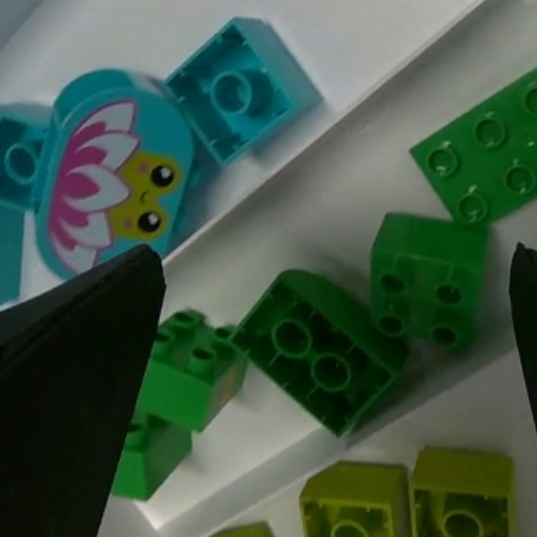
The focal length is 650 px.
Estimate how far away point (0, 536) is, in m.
0.084
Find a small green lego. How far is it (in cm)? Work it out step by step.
Position in the image: (459, 487)
Edges: (413, 513), (512, 513)
Size in pixels = 512 - 413 = 99 px
True size ≈ 3.1 cm
Depth = focal length * true size / size in pixels = 650 * 3.1 / 99 = 20.4 cm
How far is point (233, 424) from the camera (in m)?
0.244
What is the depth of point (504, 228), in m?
0.201
